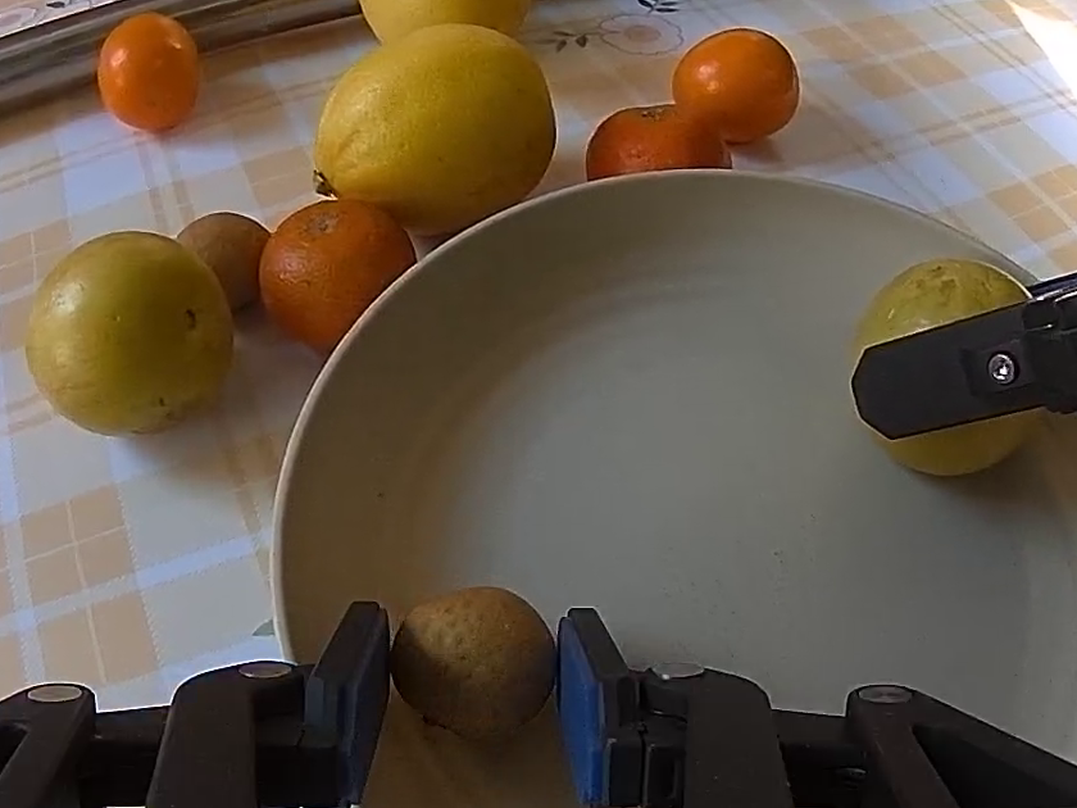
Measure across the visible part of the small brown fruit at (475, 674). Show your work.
Physical span ≈ 2.4 cm
Edges: (475, 586), (475, 743)
Span in the image = 743 - 586 = 157 px
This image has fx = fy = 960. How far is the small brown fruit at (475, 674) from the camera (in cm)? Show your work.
Distance = focal length × physical span / span in the image = 960 × 2.4 / 157 = 14.7 cm
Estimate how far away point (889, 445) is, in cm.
19.6
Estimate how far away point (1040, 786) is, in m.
0.072
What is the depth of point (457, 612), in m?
0.143
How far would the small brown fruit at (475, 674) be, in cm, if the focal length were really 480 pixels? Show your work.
Distance = focal length × physical span / span in the image = 480 × 2.4 / 157 = 7.3 cm
